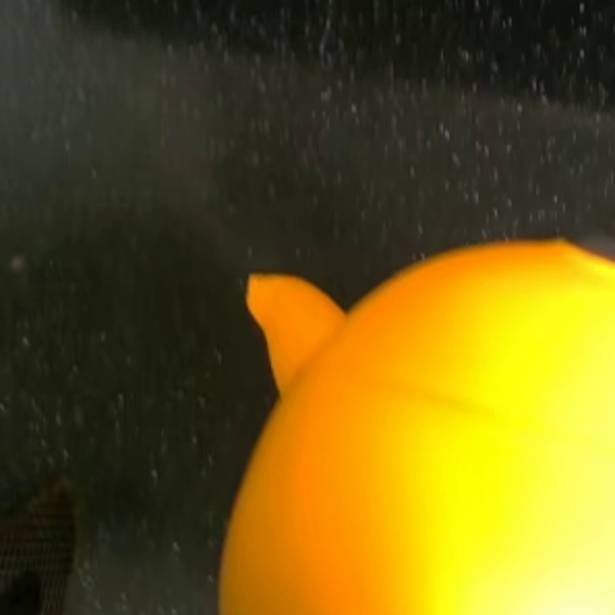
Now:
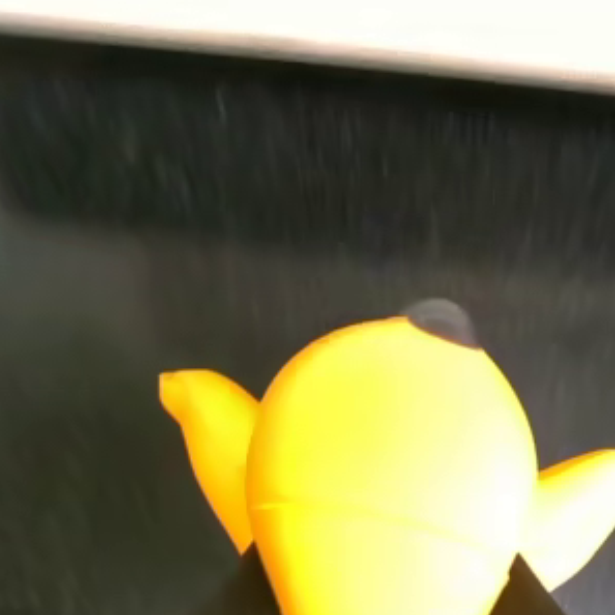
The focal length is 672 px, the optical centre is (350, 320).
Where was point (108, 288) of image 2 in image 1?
[174, 77]
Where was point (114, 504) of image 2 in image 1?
[174, 325]
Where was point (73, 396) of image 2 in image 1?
[130, 200]
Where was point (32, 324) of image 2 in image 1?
[84, 114]
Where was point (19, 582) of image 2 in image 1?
[65, 403]
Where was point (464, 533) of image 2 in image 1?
moved
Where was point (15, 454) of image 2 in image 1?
[63, 261]
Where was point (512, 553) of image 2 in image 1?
on the gripper
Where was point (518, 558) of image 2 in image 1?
on the gripper
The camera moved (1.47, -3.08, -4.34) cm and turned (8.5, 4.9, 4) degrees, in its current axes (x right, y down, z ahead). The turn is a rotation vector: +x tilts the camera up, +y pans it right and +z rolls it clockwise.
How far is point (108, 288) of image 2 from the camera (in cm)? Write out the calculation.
In image 1: (174, 77)
Lens distortion: small
Without the rotation = (174, 77) rotated by (-8.5, -4.9, -4) degrees = (106, 194)
Shift in y = 194 - 288 = -94 px
Pixels from centre = 194 - 320 = -126 px
Depth = (focal length * move down - pixels from centre * move ahead) / shift = (672 * (-3.08) - (-126) * (-4.34)) / (-94) = (-2069.76 - 546.84) / (-94) = -2616.6 / (-94) = 27.8 cm
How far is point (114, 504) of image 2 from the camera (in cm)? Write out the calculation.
In image 1: (174, 325)
Lens distortion: small
Without the rotation = (174, 325) rotated by (-8.5, -4.9, -4) degrees = (112, 442)
Shift in y = 442 - 504 = -62 px
Pixels from centre = 442 - 320 = 122 px
Depth = (focal length * move down - pixels from centre * move ahead) / shift = (672 * (-3.08) - 122 * (-4.34)) / (-62) = (-2069.76 - (-529.48)) / (-62) = -1540.28 / (-62) = 24.8 cm
